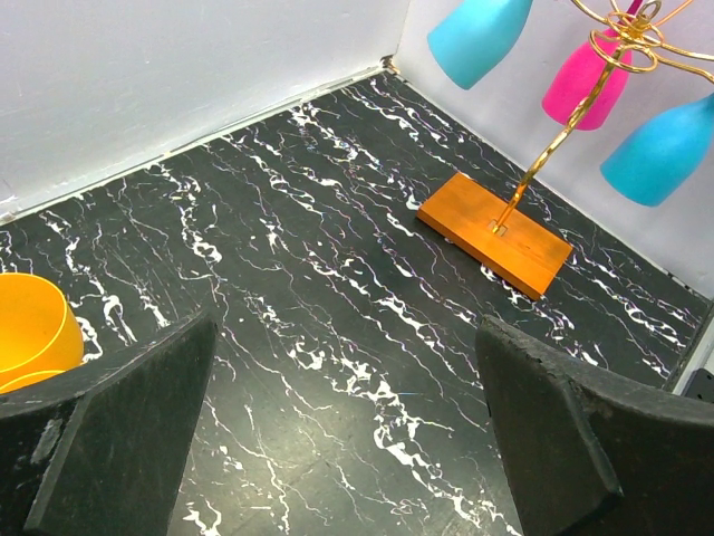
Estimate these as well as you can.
Input: Give me the depth of the point at (292, 226). Measure in centimetres.
Output: Roughly 61.1 centimetres.
Input: Estimate depth: the point at (78, 375). Measure in centimetres.
Output: Roughly 9.2 centimetres.
Input: is the camera less than 100 centimetres away from the point at (165, 228)
Output: Yes.
